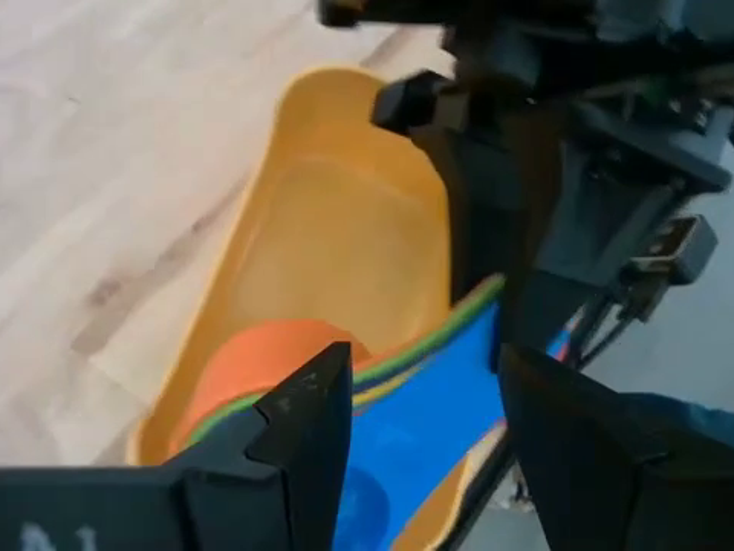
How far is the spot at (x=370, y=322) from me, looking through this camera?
That's 30.3 centimetres.

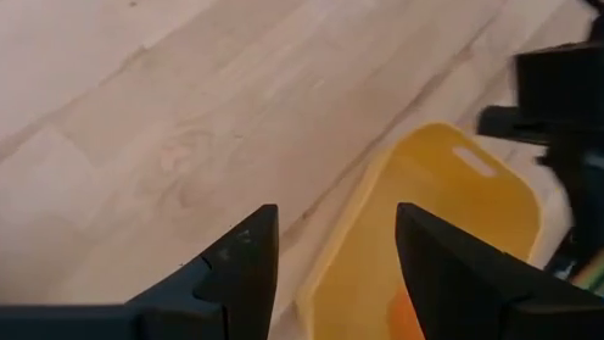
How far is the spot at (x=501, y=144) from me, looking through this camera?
That's 42.1 centimetres.

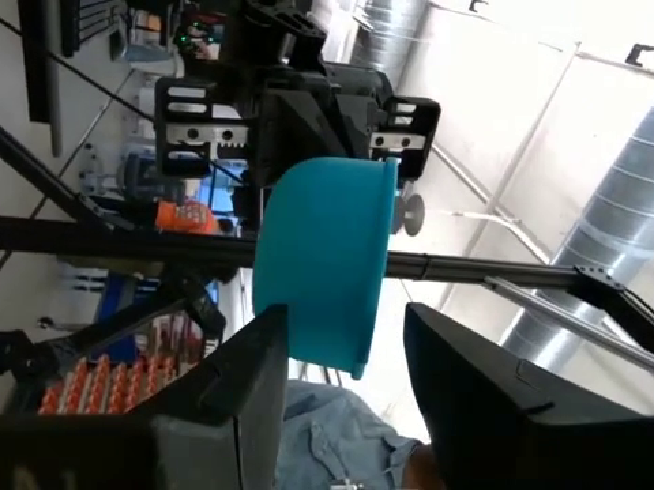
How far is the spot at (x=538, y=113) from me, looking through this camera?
That's 266.3 centimetres.

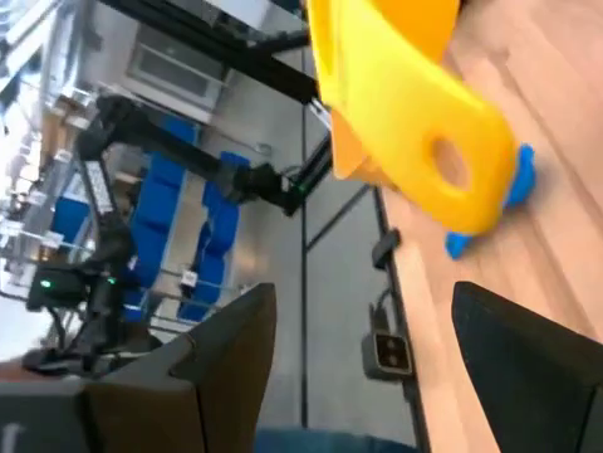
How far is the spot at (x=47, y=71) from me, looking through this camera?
That's 386.0 centimetres.

